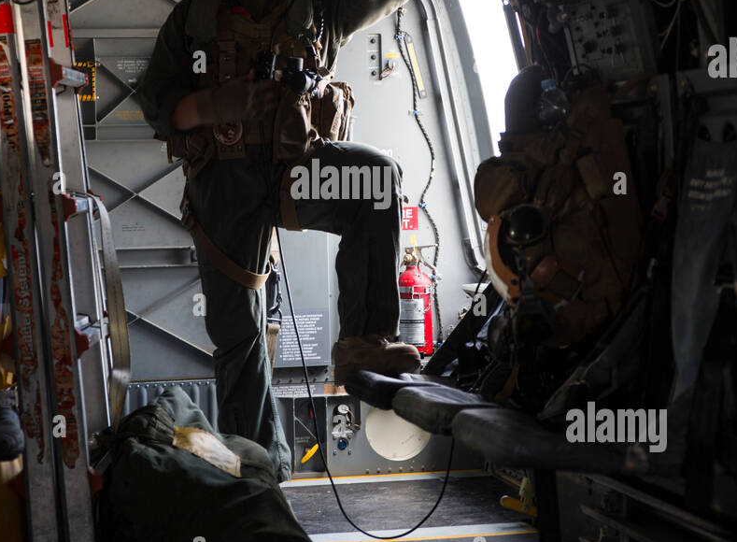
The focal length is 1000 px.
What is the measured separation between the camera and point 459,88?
21.2 feet

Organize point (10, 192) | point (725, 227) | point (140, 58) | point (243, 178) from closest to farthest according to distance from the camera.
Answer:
point (725, 227)
point (10, 192)
point (243, 178)
point (140, 58)

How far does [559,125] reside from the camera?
3876mm

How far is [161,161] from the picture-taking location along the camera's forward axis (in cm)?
618

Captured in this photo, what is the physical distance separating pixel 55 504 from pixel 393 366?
1434 millimetres

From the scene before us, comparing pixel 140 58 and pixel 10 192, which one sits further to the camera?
pixel 140 58

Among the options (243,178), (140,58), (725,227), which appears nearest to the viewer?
(725,227)

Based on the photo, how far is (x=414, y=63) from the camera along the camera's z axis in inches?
251

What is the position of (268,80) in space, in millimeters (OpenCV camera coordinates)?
(-420, -800, 4170)

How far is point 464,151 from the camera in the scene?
6.49m

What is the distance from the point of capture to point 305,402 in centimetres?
619

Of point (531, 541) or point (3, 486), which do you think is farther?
point (531, 541)

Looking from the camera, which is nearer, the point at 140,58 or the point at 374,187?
the point at 374,187

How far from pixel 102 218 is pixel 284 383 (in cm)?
238

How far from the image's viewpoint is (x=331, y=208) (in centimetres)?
424

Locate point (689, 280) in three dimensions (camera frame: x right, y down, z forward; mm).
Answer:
(984, 29, 3101)

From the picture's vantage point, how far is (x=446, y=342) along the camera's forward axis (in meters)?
4.93

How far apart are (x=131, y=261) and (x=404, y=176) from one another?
1801 mm

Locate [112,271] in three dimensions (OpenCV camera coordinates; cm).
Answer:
(-107, 0, 416)

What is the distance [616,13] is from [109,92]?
332 cm

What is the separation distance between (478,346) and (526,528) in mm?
874

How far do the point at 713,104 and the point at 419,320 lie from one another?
123 inches

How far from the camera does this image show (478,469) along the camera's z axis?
6.00m
